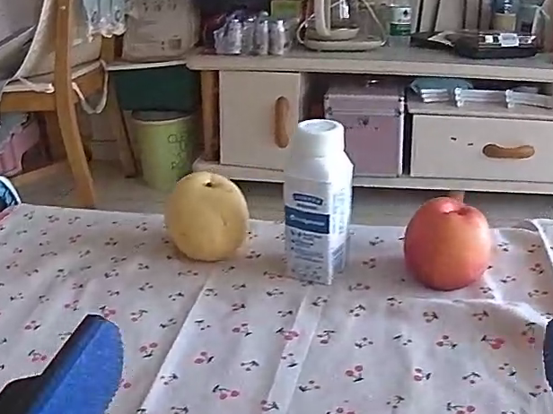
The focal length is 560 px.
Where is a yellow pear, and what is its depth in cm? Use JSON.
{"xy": [206, 217], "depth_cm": 48.2}
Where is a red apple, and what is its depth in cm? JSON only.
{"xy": [449, 244], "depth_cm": 44.4}
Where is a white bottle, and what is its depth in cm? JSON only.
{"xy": [319, 214], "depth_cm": 44.9}
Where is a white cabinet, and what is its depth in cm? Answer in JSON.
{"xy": [478, 132], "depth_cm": 149.0}
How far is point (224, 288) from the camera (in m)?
0.464
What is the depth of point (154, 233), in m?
0.554
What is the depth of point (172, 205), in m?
0.493
